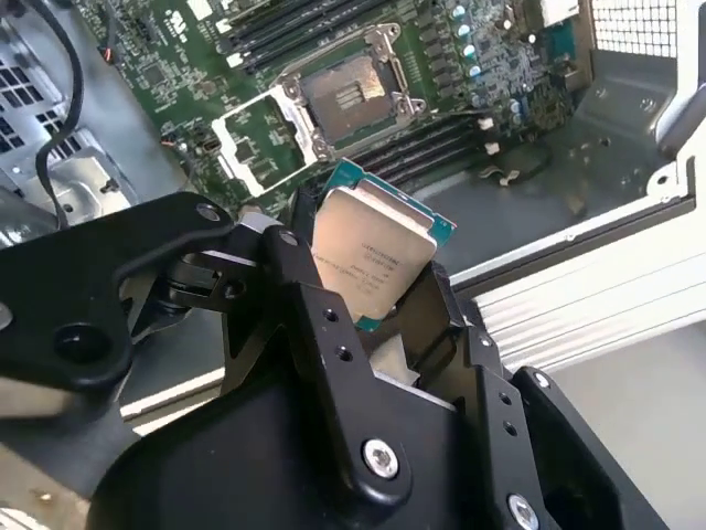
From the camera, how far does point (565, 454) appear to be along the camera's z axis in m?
0.098

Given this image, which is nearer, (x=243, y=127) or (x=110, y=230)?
(x=110, y=230)

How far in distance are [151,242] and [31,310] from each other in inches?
1.08

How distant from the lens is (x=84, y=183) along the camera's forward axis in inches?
10.46

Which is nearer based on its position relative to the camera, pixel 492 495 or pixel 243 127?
pixel 492 495

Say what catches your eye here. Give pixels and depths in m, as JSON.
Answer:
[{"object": "cpu", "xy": [371, 251], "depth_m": 0.143}]

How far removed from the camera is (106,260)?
76 millimetres

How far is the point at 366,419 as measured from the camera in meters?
0.068

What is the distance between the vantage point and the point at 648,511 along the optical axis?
3.36 inches

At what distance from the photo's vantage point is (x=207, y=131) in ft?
1.090

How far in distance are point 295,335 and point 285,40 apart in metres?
0.282

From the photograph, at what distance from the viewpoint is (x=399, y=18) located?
304 millimetres

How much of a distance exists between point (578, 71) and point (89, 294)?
0.345 metres

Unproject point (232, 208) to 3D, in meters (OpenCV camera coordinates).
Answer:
(-0.101, -0.047, 0.366)

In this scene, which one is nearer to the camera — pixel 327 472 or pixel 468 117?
pixel 327 472

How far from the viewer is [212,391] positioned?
266 mm

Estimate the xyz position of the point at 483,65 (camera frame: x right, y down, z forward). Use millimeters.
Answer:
(98, -148, 323)

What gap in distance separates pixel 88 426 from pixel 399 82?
315mm
